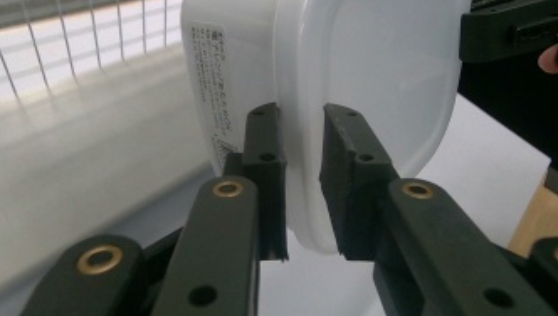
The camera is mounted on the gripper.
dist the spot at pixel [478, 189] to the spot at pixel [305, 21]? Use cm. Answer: 37.9
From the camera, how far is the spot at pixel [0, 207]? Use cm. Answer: 25.1
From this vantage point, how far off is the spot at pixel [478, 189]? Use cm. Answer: 40.7
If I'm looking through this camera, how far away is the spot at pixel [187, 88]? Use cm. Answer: 36.8
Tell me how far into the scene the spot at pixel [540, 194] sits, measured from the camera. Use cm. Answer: 44.6
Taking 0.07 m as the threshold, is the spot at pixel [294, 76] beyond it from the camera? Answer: yep
